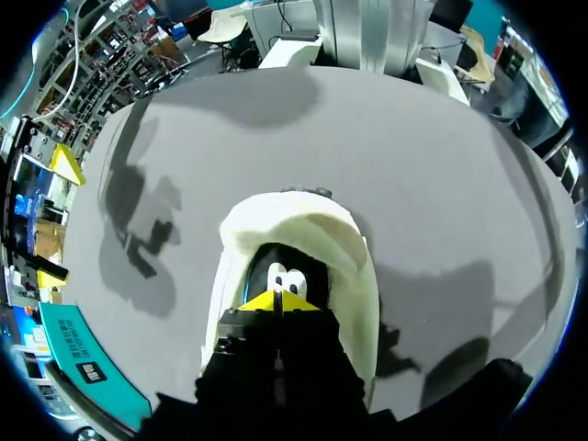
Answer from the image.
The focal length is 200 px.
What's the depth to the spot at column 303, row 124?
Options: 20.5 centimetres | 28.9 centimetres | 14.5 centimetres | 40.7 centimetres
20.5 centimetres
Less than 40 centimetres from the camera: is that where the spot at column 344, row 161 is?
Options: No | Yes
Yes
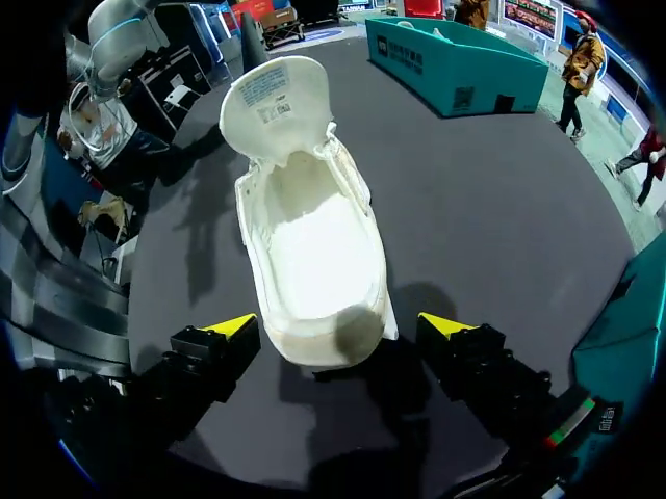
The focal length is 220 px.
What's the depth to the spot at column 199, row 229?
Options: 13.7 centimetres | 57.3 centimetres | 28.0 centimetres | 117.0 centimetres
28.0 centimetres
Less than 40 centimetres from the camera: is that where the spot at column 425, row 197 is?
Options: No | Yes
Yes
